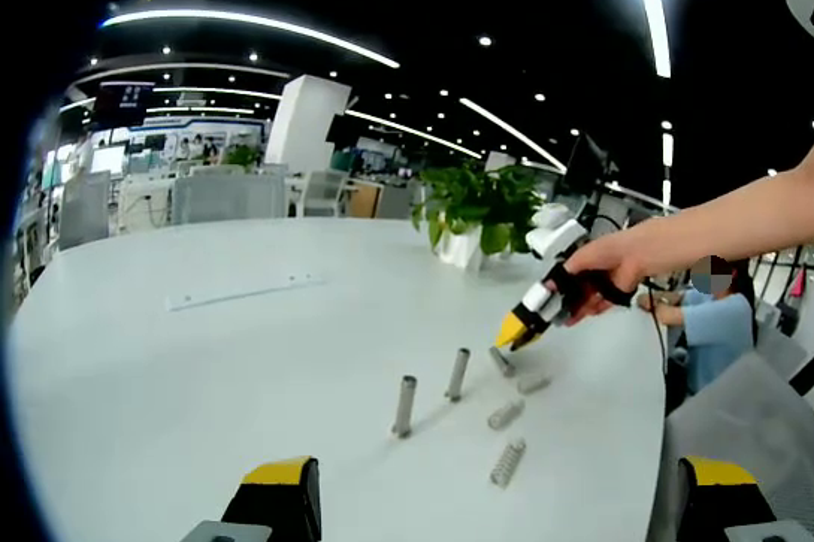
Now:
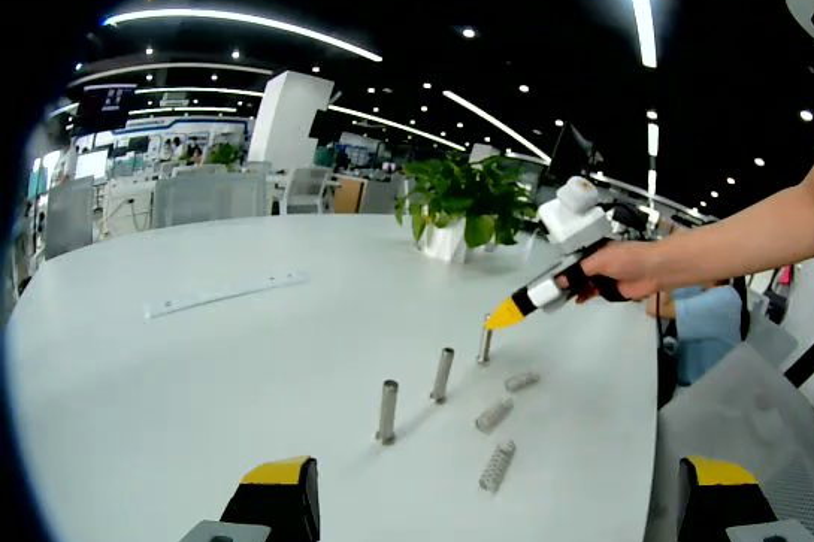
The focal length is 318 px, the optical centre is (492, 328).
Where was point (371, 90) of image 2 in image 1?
[388, 96]
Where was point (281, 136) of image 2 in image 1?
[298, 139]
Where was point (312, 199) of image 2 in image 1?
[329, 202]
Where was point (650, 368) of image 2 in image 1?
[657, 371]
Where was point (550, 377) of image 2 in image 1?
[561, 379]
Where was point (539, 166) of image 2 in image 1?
[555, 175]
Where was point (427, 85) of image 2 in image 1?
[444, 93]
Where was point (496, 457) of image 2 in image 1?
[507, 453]
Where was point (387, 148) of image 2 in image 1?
[403, 154]
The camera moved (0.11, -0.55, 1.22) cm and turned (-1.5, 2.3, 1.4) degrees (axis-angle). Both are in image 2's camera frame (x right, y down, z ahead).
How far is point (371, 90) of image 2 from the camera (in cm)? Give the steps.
In image 1: (388, 96)
Lens distortion: too large to triangulate
Estimated depth ≈ 442.5 cm
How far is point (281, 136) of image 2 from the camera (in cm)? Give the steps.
In image 1: (298, 139)
Lens distortion: too large to triangulate
Estimated depth ≈ 366.2 cm
